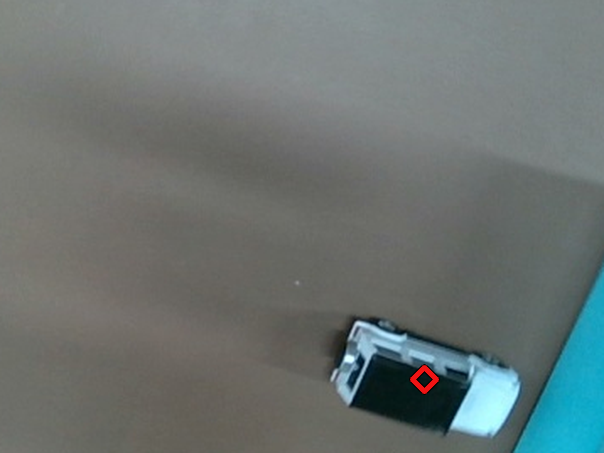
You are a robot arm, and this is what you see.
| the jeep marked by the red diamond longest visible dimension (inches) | 5 |
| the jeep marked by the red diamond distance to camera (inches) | 17 |
